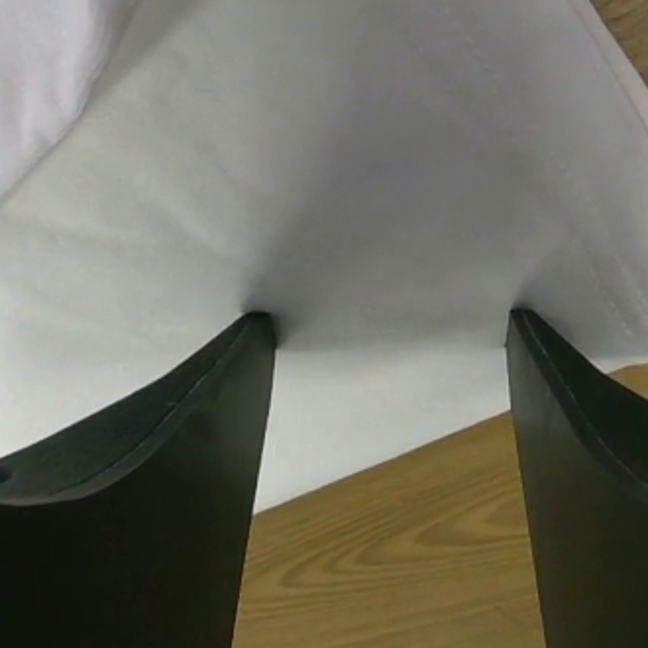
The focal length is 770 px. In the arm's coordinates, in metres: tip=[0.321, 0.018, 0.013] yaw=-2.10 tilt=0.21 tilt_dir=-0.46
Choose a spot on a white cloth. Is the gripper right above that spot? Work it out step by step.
White cloth: pixel (368, 126)
Going straight down, the gripper lands at: (388, 329)
Gap right in the picture ~ 0.000 m
Gap up in the picture ~ 0.046 m
Picture right, in the arm's axes = (cos(yaw), sin(yaw)) = (cos(-2.10), sin(-2.10)) = (-0.505, -0.863)
Picture up, in the arm's axes = (-sin(yaw), cos(yaw)) = (0.863, -0.505)
Move = gap right * picture right + gap up * picture up = 0.000 * (-0.505, -0.863) + 0.046 * (0.863, -0.505) = (0.040, -0.023) m
New position = tip + move = (0.321, 0.018) + (0.040, -0.023) = (0.361, -0.005) m
Distance to move = sqrt(0.040**2 + (-0.023)**2) = 0.046 m
Lined up (within 0.02 m)? 0.046 >= 0.02, so no
